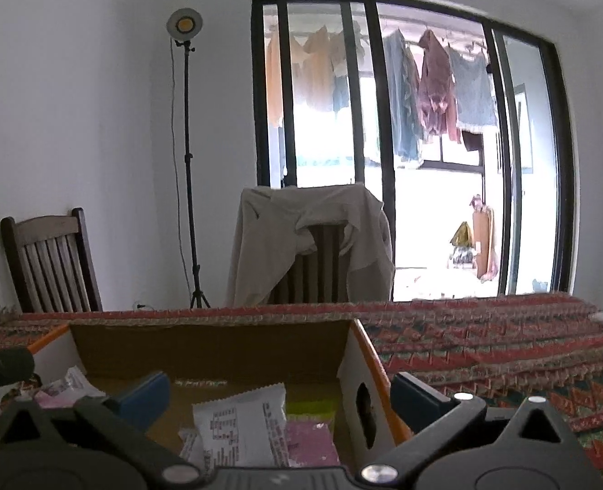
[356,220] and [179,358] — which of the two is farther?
[356,220]

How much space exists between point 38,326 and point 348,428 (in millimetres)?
592

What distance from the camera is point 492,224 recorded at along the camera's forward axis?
346.7cm

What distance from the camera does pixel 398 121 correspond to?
2.33 metres

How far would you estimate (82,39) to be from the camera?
95.7cm

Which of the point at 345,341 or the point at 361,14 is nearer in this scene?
the point at 345,341

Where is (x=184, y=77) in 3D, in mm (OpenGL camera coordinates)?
(-592, 905, -1564)

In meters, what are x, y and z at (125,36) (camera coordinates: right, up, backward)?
(-0.851, 1.104, -1.313)

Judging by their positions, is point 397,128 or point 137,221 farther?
point 397,128

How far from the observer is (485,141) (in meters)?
3.35

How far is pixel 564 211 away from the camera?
2027 mm

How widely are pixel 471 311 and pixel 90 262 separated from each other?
1.16 meters

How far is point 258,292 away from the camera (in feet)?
3.67

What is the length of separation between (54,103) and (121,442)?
125.1 centimetres

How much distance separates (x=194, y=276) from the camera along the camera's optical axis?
166.2 centimetres

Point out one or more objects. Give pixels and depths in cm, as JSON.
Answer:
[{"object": "white packet", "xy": [242, 427], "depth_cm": 17.4}, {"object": "yellow-green packet", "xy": [311, 407], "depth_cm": 28.3}, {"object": "patterned tablecloth", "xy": [485, 354], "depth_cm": 37.2}]

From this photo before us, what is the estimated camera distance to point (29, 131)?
0.75 metres

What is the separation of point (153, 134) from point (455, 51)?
263.6 cm
